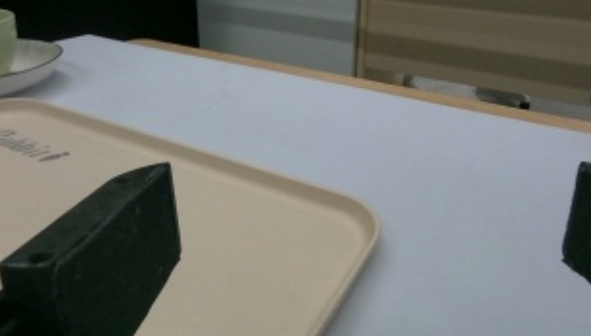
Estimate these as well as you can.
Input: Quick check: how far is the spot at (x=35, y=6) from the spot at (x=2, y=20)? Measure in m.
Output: approximately 0.585 meters
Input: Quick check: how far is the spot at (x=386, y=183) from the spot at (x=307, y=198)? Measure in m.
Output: approximately 0.063 meters
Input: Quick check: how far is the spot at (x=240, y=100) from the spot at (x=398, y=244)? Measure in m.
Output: approximately 0.257 meters
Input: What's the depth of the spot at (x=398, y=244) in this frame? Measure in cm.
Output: approximately 23.5 centimeters
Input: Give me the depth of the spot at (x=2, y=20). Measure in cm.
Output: approximately 42.8 centimeters
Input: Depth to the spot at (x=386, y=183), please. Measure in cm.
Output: approximately 29.4 centimeters
